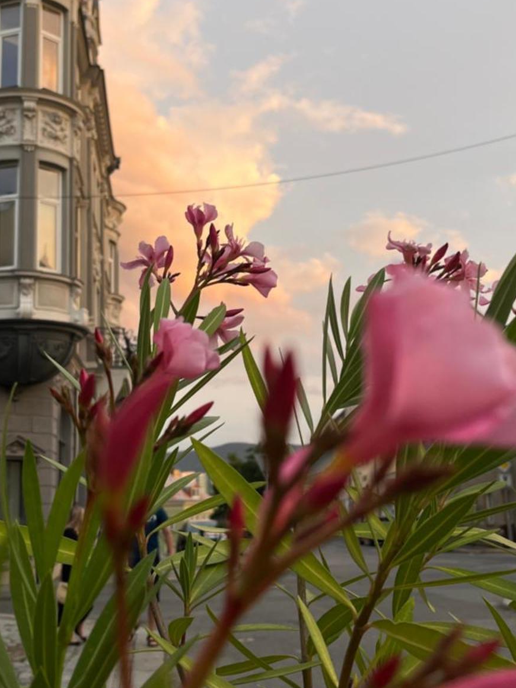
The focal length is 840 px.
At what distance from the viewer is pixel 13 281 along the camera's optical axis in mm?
11593

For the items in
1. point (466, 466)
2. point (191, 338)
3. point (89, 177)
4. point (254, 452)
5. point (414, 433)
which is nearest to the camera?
point (414, 433)

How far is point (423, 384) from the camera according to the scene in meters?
0.24

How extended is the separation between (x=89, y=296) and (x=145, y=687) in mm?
17066

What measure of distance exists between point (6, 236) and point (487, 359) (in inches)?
485

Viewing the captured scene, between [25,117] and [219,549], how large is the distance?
11.8 meters

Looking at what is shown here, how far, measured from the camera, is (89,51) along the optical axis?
1598cm

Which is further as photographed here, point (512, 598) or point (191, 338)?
point (512, 598)

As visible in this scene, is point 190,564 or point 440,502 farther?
point 190,564

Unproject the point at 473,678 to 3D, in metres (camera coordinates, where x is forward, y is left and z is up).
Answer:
(0.27, -0.07, -0.10)

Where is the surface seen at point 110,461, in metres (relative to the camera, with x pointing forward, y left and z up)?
(0.29, 0.05, -0.04)

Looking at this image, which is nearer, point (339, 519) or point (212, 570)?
point (339, 519)

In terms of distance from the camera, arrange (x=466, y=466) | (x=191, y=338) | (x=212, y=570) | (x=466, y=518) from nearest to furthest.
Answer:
(x=191, y=338)
(x=466, y=466)
(x=466, y=518)
(x=212, y=570)

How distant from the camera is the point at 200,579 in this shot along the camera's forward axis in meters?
1.23

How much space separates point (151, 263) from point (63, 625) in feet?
2.60

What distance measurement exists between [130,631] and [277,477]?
0.67 ft

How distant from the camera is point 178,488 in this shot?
121 centimetres

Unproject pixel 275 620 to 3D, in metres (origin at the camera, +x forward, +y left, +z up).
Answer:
(8.23, -0.17, -2.64)

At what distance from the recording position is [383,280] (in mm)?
1165

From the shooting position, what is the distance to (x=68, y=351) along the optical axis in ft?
39.3

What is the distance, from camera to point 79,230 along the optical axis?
14788 millimetres

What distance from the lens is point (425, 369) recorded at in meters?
0.24

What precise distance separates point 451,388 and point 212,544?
3.51 ft
